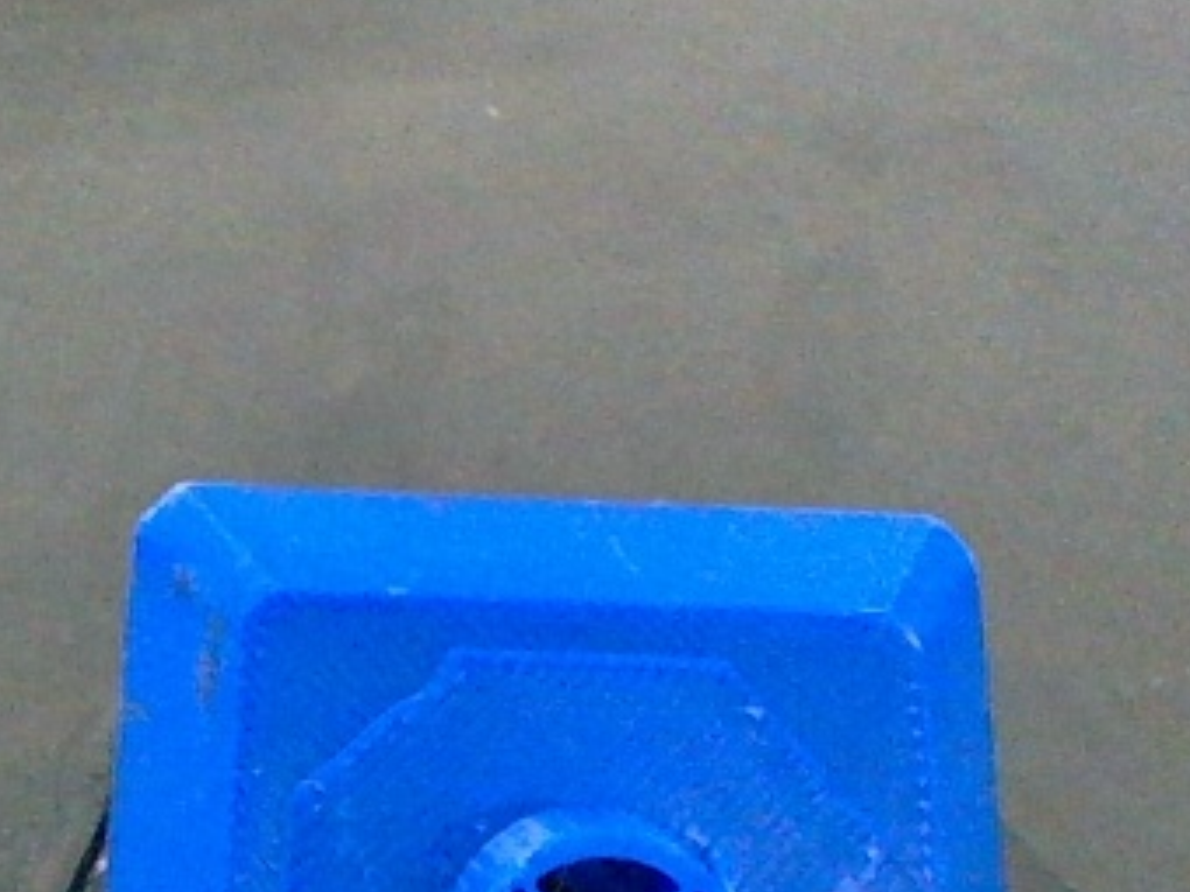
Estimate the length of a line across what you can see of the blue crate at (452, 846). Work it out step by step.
Physical size: about 4.4 cm
Endpoints: (113, 846), (995, 846)
Apparent size = 995 - 113 = 882 px
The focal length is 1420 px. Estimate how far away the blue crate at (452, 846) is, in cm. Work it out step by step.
Distance = focal length * physical size / apparent size = 1420 * 4.4 / 882 = 7.1 cm
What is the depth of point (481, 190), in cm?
79.8
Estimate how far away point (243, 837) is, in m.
0.067
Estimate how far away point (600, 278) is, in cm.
70.6
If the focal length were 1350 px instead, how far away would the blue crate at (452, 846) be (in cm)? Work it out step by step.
Distance = focal length * physical size / apparent size = 1350 * 4.4 / 882 = 6.7 cm
